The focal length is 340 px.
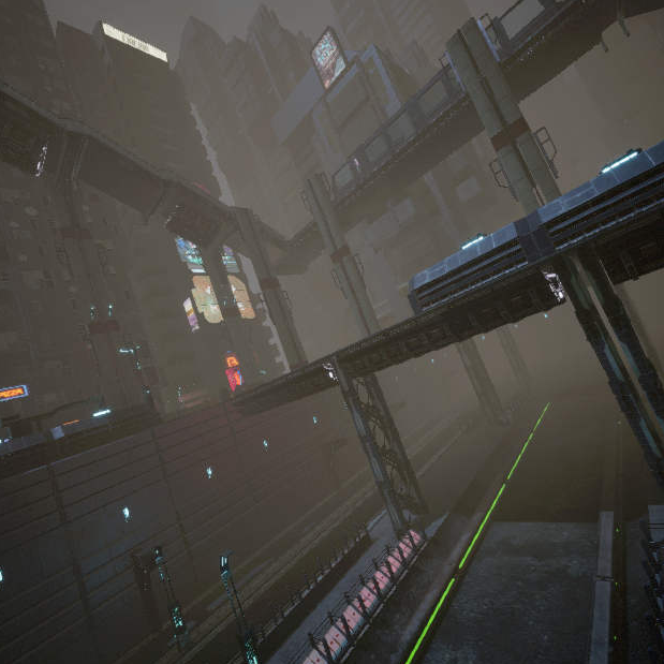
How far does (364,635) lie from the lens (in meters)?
14.7

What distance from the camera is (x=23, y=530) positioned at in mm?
18866

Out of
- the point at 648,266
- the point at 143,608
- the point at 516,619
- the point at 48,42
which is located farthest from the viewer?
the point at 48,42

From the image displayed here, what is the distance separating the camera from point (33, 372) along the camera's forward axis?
31.1m

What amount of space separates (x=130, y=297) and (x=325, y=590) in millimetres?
33543

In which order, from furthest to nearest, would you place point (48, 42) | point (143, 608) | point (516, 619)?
1. point (48, 42)
2. point (143, 608)
3. point (516, 619)

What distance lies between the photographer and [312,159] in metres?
56.7

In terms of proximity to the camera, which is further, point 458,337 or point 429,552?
point 429,552

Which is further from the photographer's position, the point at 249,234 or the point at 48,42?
the point at 48,42

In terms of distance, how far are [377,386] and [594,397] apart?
91.9ft

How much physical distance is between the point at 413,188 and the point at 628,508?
121ft

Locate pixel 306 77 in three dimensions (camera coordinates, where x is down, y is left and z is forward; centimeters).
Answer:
(-3955, 401, 5358)

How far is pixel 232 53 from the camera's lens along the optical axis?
72305mm

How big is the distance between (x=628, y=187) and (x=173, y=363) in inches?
1723

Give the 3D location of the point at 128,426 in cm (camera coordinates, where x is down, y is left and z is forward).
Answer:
(679, 1466, 2459)

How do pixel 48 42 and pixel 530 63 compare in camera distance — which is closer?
pixel 530 63

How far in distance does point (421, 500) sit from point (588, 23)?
3316 cm

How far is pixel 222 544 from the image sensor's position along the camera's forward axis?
25.8 meters

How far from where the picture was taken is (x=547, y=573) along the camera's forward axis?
51.6 feet

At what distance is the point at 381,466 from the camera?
21428 millimetres

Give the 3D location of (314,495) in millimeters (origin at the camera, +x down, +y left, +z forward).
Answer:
(15752, 1662, 33074)

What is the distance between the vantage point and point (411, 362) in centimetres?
5373

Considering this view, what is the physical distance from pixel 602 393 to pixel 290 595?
3707 cm
